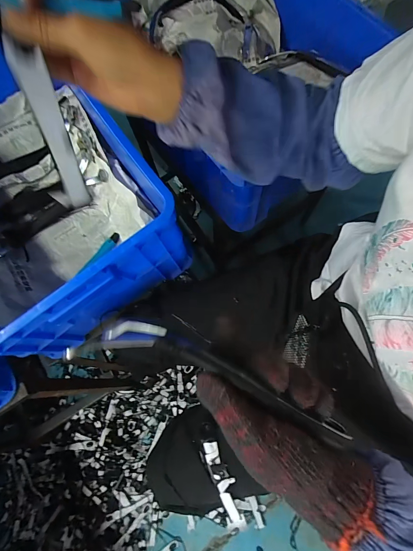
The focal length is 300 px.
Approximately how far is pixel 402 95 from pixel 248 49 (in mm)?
492

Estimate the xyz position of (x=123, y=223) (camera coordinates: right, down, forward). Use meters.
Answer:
(-0.155, -0.096, 0.551)

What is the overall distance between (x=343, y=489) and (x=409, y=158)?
25.3 cm

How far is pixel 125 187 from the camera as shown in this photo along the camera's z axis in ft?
1.719

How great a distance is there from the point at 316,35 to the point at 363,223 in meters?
0.369

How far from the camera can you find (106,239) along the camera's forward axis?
1.833ft

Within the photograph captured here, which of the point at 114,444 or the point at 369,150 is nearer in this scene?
the point at 369,150

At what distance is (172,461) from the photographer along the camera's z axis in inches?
18.76

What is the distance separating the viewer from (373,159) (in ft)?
0.984

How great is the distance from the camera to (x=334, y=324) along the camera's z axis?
347mm

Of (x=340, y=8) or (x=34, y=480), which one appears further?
(x=34, y=480)

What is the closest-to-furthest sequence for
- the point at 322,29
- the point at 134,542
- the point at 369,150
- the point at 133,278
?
1. the point at 369,150
2. the point at 133,278
3. the point at 322,29
4. the point at 134,542

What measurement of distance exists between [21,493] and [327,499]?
1.156 meters

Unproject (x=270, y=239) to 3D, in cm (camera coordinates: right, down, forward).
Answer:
(22.5, -12.5, 105.9)

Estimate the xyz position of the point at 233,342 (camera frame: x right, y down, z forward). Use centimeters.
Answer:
(4.3, 11.1, 48.2)

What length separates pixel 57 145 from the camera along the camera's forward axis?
0.849 feet

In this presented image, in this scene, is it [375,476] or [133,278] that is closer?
[375,476]

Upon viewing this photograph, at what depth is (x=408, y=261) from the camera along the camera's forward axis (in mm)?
232

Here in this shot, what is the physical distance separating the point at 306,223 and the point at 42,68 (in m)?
0.958

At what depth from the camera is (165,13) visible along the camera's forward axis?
62.7 centimetres

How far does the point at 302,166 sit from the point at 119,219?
348mm

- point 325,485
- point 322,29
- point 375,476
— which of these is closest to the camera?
point 325,485

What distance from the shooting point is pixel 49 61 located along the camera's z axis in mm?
257
